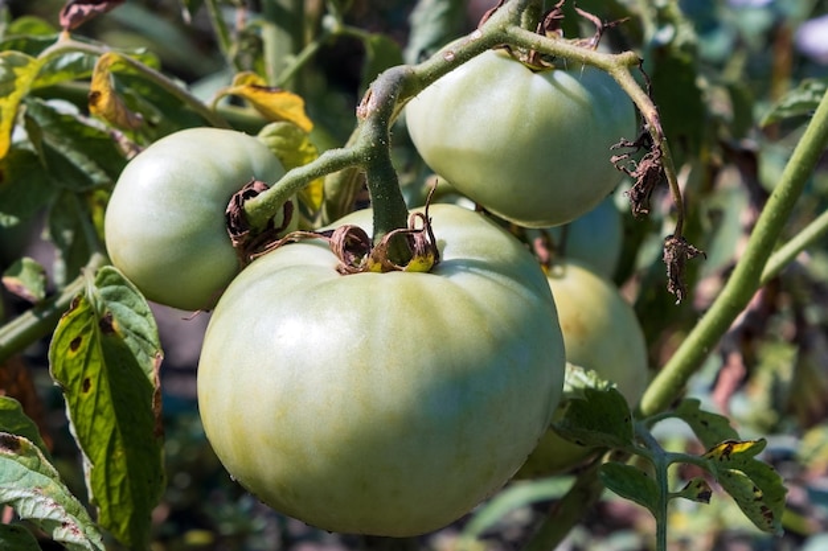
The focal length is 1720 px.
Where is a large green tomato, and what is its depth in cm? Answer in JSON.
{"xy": [384, 379], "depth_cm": 38.8}
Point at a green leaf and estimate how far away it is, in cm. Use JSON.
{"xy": [113, 402], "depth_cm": 48.1}
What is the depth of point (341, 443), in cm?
38.8
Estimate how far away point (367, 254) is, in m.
0.422
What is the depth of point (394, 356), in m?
0.389
